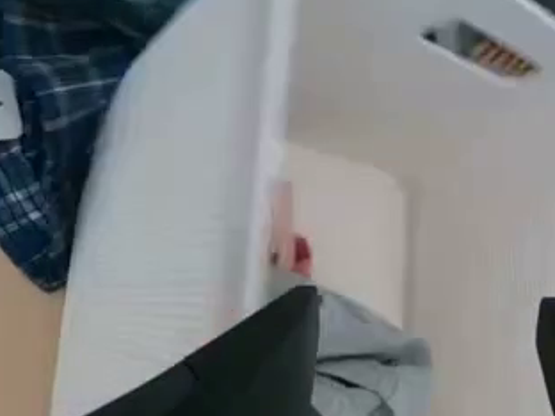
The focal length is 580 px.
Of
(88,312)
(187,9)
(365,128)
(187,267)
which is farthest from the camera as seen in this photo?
(365,128)

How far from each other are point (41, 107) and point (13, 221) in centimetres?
6.6

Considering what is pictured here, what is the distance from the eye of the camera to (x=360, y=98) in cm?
35.9

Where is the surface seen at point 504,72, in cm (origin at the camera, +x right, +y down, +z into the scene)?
(12.5, -7.6, 30.6)

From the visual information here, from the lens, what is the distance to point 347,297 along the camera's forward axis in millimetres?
425

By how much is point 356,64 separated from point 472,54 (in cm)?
6.4

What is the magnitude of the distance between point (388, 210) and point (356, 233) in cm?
4.1

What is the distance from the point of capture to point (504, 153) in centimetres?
38.5

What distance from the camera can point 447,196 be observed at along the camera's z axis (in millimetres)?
441

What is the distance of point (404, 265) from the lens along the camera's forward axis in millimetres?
461

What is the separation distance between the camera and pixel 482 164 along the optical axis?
40.5cm

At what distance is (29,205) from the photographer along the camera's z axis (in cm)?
31.7

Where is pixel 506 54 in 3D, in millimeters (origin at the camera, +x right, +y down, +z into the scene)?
(119, -81, 290)

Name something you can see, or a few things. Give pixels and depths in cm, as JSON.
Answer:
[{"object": "grey garment", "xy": [360, 392], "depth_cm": 36.8}]

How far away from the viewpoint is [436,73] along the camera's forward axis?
31.8 centimetres

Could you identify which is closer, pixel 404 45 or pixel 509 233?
pixel 404 45

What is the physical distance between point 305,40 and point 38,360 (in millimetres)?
220
